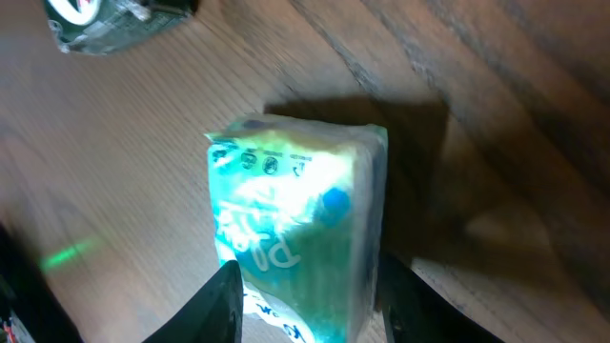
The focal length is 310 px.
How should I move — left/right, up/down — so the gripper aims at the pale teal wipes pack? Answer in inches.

left by 0.0, up by 1.6

